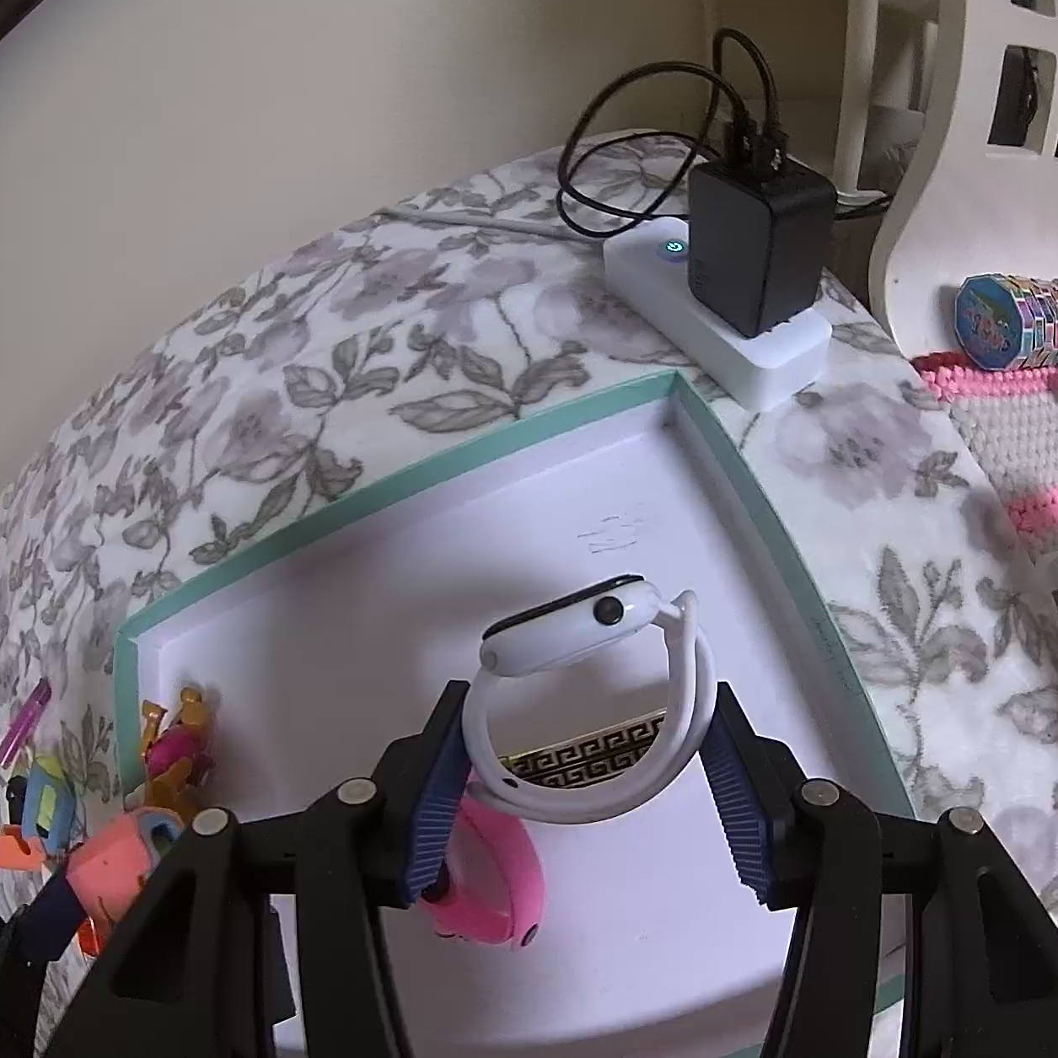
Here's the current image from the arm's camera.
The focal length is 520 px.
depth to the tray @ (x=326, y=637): 0.19 metres
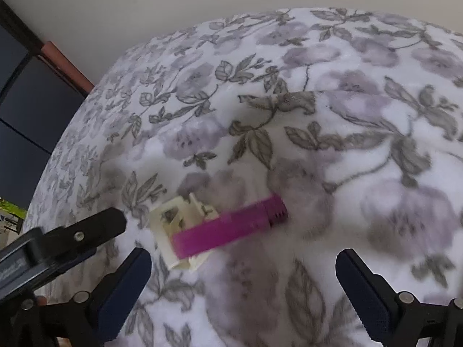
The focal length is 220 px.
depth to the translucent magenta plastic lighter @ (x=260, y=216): 0.15 metres
